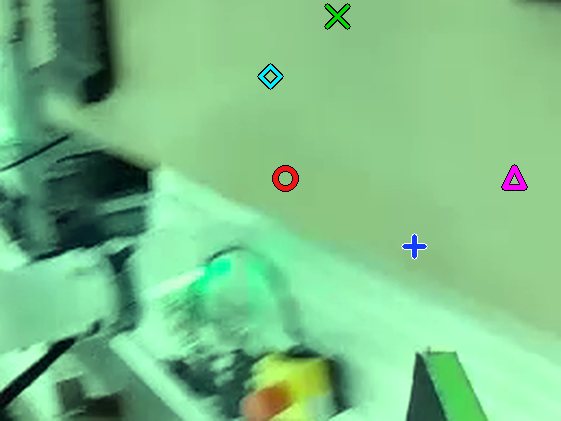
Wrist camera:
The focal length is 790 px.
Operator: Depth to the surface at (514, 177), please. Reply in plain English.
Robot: About 412 millimeters from the camera.
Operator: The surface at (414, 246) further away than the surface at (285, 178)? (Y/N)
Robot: N.
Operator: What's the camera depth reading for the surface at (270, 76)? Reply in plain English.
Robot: Roughly 591 millimeters from the viewpoint.
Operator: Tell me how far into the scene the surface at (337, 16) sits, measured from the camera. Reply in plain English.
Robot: It's 506 millimeters away.
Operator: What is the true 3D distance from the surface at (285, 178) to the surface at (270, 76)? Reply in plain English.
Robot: Estimated: 80 millimeters.
